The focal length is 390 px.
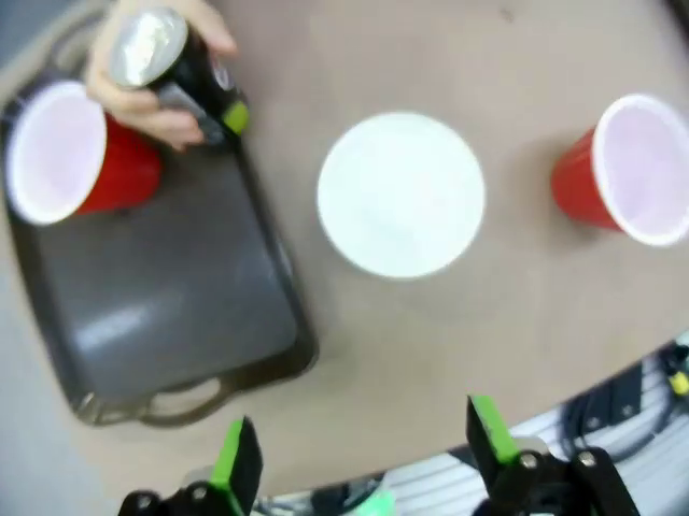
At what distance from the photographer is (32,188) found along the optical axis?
0.676 feet

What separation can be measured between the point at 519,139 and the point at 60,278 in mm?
429

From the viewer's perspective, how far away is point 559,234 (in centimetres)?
28.2

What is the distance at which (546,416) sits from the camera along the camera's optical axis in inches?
17.80

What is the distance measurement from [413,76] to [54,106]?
0.885ft

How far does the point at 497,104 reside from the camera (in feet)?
0.904

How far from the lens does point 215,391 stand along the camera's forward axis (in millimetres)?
322

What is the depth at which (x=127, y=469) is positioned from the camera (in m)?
0.336

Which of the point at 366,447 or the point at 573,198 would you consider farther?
the point at 366,447

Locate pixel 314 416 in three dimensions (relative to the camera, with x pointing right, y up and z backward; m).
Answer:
(-0.019, -0.132, -0.325)

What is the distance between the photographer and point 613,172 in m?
0.215

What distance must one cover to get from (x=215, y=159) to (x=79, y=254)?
0.523 feet

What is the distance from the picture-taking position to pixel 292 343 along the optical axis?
31.9 centimetres

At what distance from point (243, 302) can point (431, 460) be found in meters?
0.361

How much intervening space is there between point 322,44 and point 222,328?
25.0 centimetres

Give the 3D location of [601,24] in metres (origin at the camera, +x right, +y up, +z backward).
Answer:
(0.243, 0.223, -0.247)

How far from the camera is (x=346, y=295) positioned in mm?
312

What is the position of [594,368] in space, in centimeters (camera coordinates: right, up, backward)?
(23.1, -9.1, -28.8)

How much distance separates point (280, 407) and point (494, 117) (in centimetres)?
30.3
